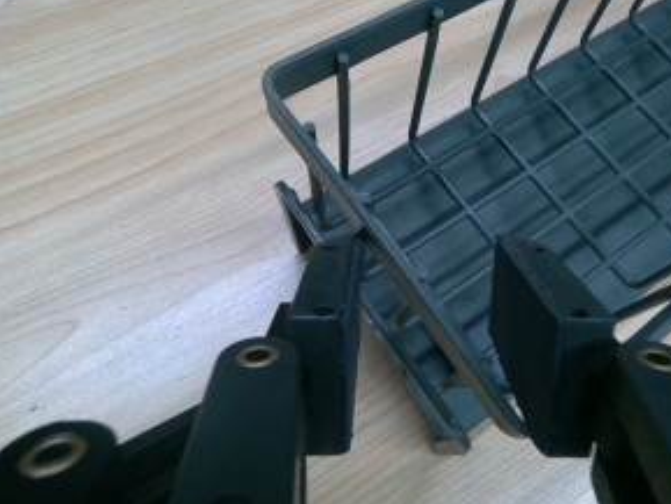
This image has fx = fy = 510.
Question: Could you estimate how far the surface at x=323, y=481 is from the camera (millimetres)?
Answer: 174 millimetres

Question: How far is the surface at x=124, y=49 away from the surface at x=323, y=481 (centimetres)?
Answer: 20.8 centimetres

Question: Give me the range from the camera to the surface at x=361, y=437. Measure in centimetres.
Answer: 17.8 centimetres

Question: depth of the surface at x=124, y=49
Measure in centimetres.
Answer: 24.2 centimetres

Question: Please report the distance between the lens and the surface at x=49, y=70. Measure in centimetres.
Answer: 23.8 centimetres

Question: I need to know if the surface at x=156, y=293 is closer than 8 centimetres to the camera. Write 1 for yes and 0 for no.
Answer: 0

